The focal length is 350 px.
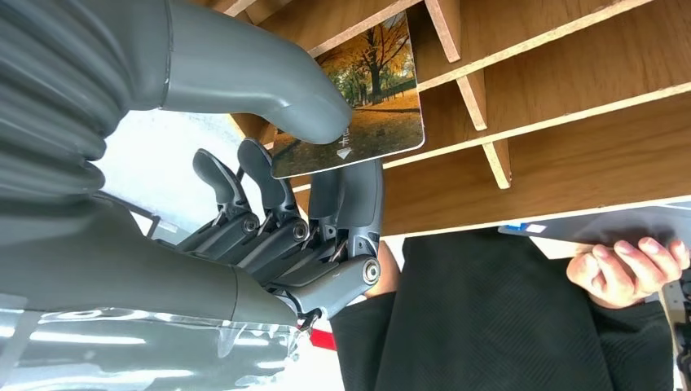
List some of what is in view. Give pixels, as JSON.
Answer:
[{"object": "wooden slotted organiser", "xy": [555, 121]}, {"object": "card", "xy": [371, 94]}]

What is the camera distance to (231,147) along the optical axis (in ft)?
5.07
